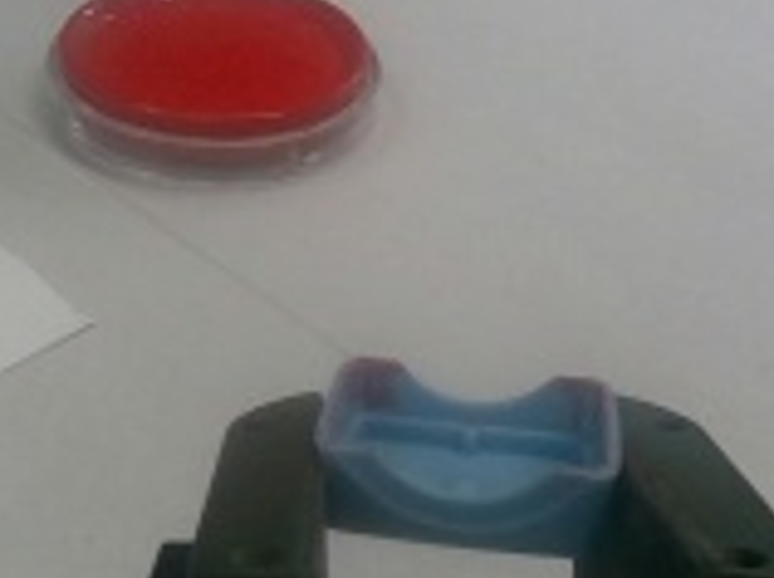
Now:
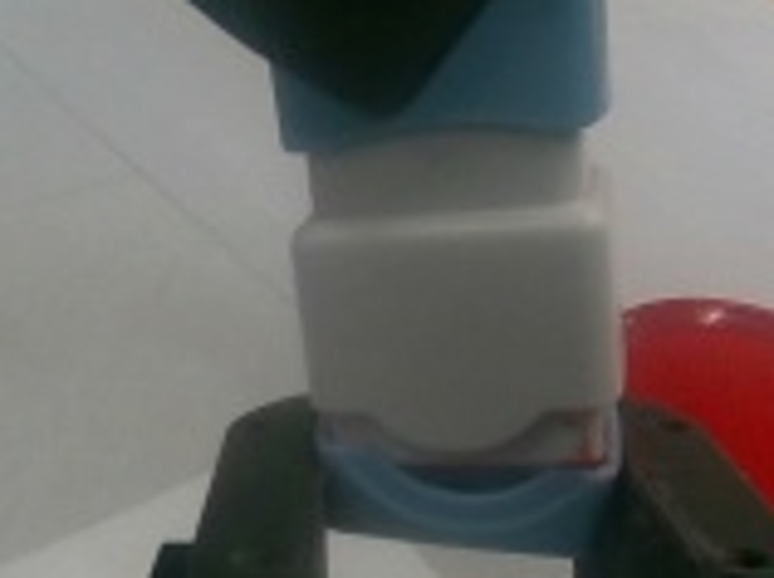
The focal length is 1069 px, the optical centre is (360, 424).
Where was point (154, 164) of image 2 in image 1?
out of view
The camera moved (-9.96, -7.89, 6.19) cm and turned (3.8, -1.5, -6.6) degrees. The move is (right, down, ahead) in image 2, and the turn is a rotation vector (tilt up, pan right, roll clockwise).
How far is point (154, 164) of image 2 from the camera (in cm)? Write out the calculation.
In image 1: out of view, so can't triangulate
Depth by eye ≈ 26.4 cm
